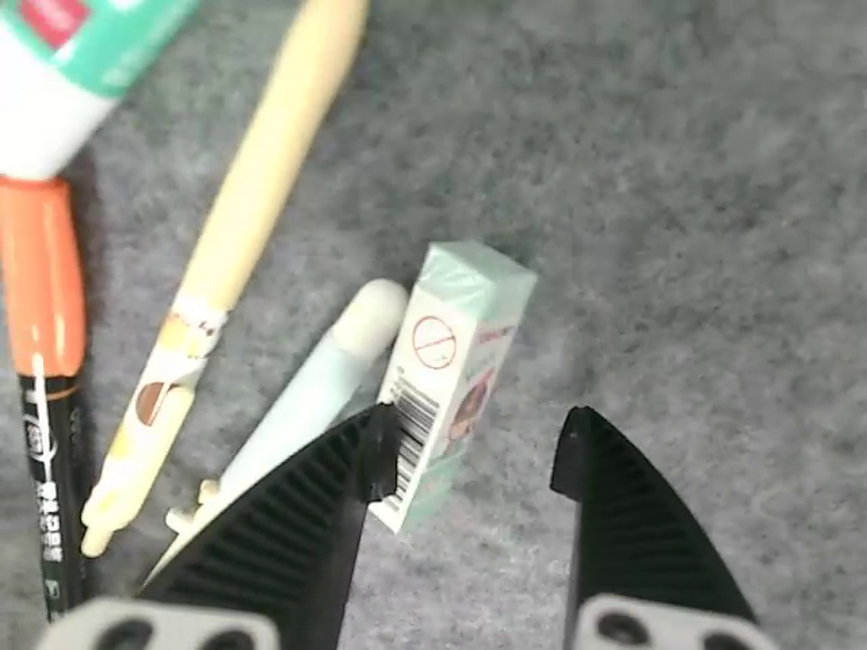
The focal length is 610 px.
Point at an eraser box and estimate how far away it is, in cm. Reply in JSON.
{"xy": [454, 367], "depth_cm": 10.8}
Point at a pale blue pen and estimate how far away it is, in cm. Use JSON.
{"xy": [319, 393], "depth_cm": 12.5}
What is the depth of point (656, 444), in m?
0.138
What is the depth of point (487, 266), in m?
0.108
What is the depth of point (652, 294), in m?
0.125
